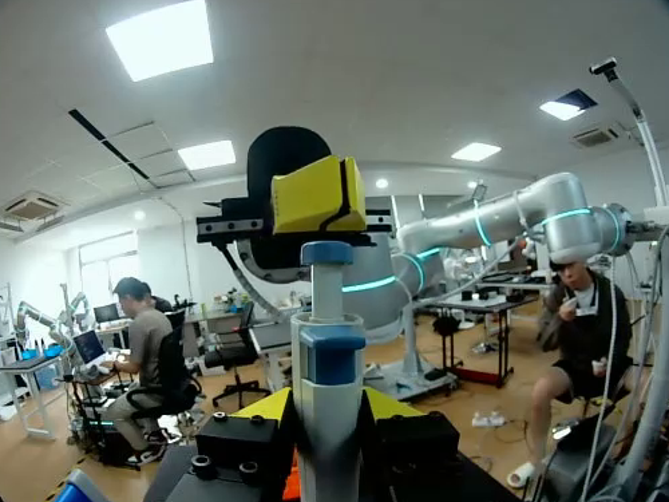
[request] How far into the scene is pixel (103, 339), counting from the camera? (in centimeters)
[reply] 364 centimetres
[request] depth check: pixel (533, 300) vs pixel (383, 177), which is farther
[reply] Pixel (383, 177)
[request] Can you measure pixel (533, 300) to pixel (525, 375)? (in centimeters)
[reply] 70 centimetres
[request] How far does pixel (193, 256) sit from pixel (103, 339)? (in centimeters)
[reply] 236 centimetres
[request] Distance of pixel (525, 375) from the lens? (in centimeters)
[reply] 199 centimetres
[request] How far does the camera sit from pixel (303, 54)? (in centimeters)
[reply] 164 centimetres
[request] distance camera pixel (193, 256)
(in centimeters)
[reply] 481 centimetres
[request] More than 380 centimetres between the camera and pixel (541, 362)? True or false?
[reply] False
